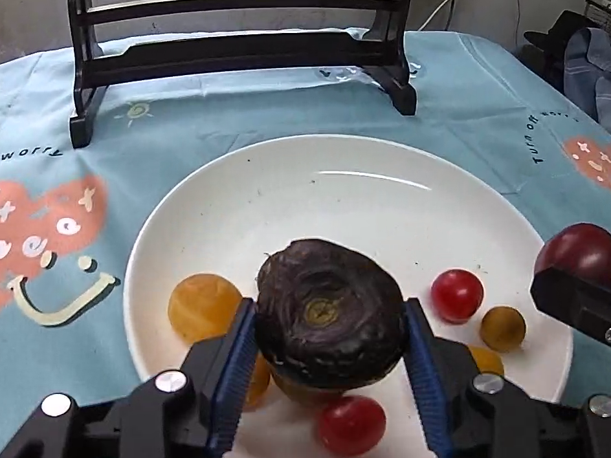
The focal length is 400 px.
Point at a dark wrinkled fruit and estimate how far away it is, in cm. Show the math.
Position in the image: (329, 310)
Edge pixels: (256, 314), (404, 314)
Size in the image = 404 - 256 = 148 px
Physical size ≈ 4.2 cm
Distance = focal length · physical size / size in the image = 400 · 4.2 / 148 = 11.4 cm
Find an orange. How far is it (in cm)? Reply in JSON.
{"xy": [204, 301], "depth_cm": 17.9}
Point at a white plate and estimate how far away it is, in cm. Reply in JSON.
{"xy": [391, 202], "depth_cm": 29.5}
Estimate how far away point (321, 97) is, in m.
0.416
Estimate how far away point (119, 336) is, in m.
0.191
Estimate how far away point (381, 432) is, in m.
0.154
